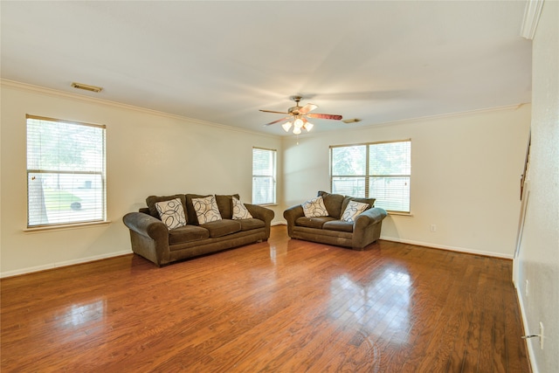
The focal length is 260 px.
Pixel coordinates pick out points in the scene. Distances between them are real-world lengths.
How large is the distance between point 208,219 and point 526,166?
4531 millimetres

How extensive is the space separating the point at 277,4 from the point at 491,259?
4.81m

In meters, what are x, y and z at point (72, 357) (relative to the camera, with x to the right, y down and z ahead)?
(-1.46, 1.21, 1.85)

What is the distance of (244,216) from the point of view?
522cm

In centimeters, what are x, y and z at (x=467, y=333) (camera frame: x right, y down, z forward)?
(155, 121, 216)

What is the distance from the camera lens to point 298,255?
14.2 ft

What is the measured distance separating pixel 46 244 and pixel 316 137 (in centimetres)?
544

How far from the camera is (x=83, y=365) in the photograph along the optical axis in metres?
1.77

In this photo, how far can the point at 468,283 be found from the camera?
3.20 m

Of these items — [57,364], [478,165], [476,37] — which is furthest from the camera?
[478,165]

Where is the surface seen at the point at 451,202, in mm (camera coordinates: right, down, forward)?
(3069, 281, 4691)

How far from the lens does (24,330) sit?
216 cm

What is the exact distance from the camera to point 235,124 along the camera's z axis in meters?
5.65

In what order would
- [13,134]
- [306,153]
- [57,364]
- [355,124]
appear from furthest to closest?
1. [306,153]
2. [355,124]
3. [13,134]
4. [57,364]

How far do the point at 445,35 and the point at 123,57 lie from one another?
2.94m

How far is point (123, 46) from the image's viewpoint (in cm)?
240

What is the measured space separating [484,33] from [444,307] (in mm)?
2471

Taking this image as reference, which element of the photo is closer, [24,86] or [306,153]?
[24,86]

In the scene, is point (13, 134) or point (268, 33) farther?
point (13, 134)

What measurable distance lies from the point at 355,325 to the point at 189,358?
136 cm

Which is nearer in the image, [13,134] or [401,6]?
[401,6]

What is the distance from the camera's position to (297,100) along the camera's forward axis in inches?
147

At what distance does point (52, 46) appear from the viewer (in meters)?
2.41
